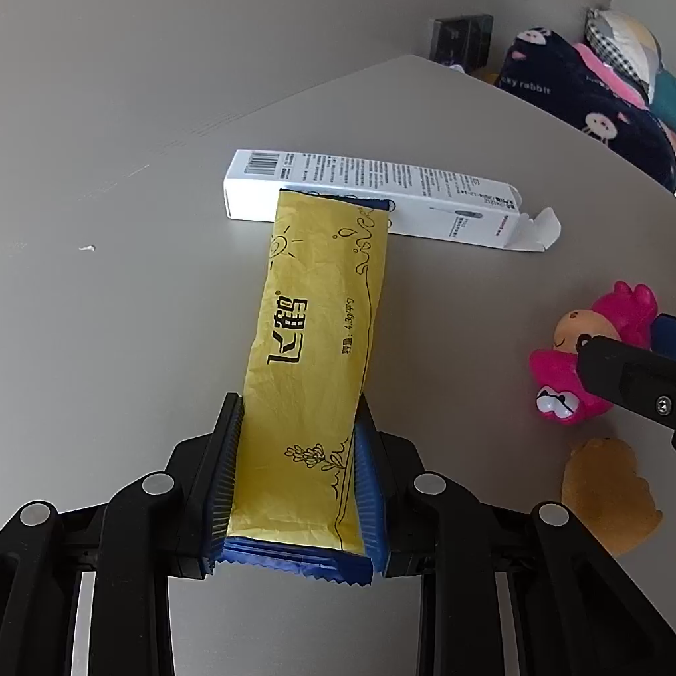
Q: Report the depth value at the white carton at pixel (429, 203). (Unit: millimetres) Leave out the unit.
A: 170
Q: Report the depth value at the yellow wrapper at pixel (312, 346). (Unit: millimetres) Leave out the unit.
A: 121
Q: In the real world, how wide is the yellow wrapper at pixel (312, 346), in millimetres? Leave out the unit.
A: 33
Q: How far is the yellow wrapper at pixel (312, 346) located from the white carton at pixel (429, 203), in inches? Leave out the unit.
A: 3.7
